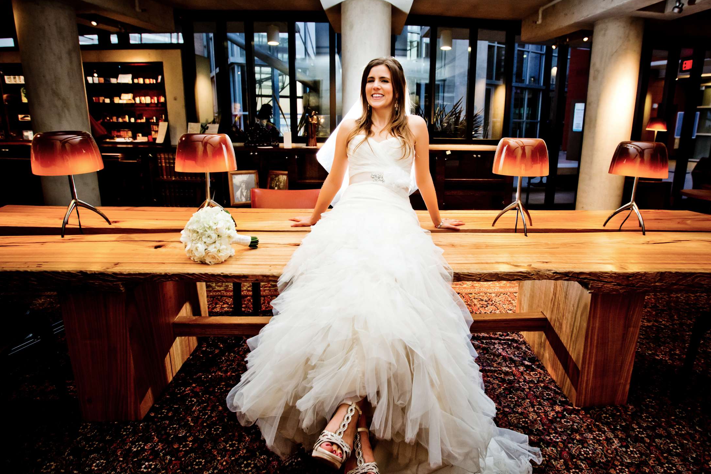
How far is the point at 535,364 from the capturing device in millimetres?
2324

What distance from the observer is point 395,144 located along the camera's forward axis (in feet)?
7.27

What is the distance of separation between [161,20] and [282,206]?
5580 mm

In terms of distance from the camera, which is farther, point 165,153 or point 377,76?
point 165,153

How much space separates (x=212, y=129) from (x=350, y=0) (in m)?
3.21

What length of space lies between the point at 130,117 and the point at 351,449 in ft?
28.7

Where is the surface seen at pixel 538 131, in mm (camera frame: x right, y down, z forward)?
(4377, -2511, 9555)

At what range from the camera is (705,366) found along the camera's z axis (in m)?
2.32

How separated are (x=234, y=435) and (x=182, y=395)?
0.45m

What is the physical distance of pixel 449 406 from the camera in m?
1.33

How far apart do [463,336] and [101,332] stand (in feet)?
5.05

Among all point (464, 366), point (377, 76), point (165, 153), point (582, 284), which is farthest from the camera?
point (165, 153)

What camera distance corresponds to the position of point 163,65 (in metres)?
7.60

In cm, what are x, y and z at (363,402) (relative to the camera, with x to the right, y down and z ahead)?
(3, 57, 138)

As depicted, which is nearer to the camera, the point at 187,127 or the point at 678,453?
the point at 678,453

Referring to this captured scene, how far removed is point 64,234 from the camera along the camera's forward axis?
221 cm

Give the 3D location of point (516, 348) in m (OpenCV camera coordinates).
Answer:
(1.01, 0.70, 2.51)

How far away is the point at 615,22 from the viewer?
5.45m

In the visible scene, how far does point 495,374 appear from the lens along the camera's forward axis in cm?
223

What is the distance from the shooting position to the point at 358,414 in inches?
52.9

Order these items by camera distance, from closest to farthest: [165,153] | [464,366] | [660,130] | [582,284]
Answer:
[464,366], [582,284], [165,153], [660,130]

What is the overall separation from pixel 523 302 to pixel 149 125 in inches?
315

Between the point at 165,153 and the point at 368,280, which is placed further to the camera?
the point at 165,153
